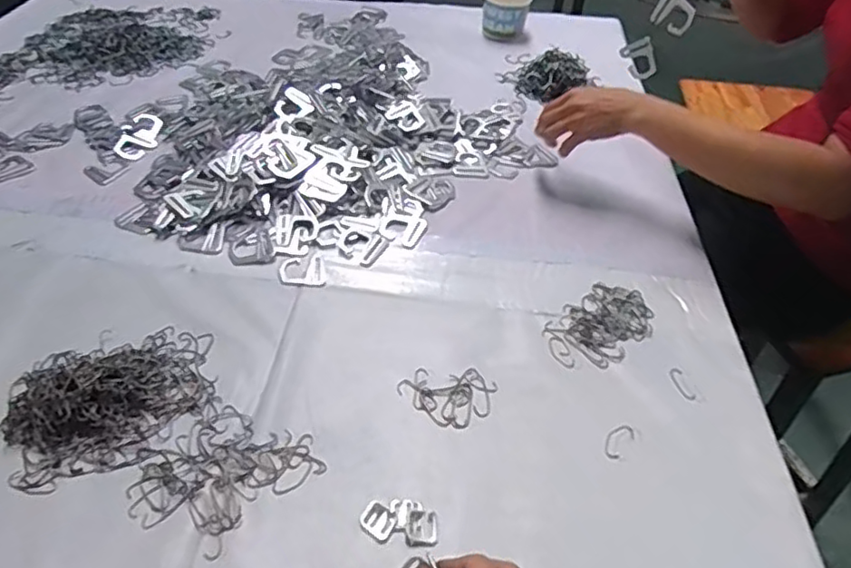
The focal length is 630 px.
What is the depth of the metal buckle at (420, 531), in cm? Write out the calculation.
Edge pixels: (423, 511), (423, 547)
True size ≈ 2.8 cm
Size in pixels = 547 - 511 = 36 px
Depth = focal length · true size / size in pixels = 630 · 2.8 / 36 = 49.0 cm
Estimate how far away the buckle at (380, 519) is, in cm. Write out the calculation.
Edge pixels: (362, 512), (392, 533)
True size ≈ 2.8 cm
Size in pixels = √((392 - 362)² + (533 - 512)²) = 37 px
Depth = focal length · true size / size in pixels = 630 · 2.8 / 37 = 47.7 cm
